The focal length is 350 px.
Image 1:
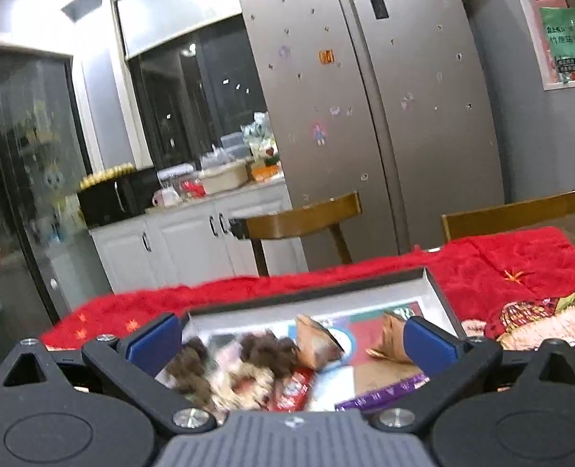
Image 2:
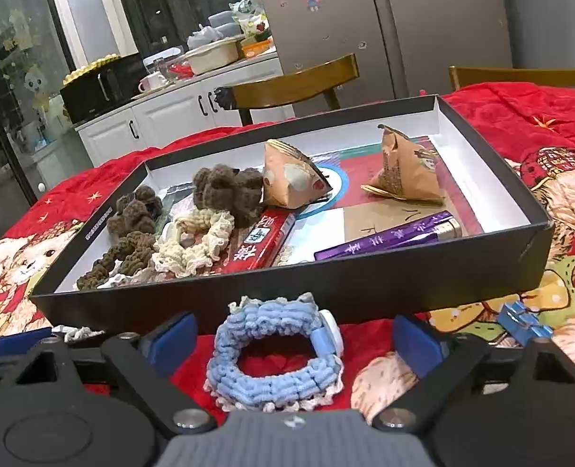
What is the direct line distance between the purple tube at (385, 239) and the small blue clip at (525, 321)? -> ~3.4 in
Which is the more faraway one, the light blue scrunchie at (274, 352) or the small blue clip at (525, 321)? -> the light blue scrunchie
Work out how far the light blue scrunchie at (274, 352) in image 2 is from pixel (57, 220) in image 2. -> ~17.8 in
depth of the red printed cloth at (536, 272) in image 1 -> ~14.2 in
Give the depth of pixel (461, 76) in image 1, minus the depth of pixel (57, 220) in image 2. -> 29.9 in
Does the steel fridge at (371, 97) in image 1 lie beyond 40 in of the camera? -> yes
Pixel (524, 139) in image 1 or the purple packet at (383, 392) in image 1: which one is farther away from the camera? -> pixel (524, 139) in image 1
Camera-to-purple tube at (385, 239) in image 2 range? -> ~7.2 in
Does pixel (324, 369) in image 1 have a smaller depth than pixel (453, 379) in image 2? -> no
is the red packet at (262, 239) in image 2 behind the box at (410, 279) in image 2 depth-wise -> yes
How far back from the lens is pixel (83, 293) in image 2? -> ~7.2 in
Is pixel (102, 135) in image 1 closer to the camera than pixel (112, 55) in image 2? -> no
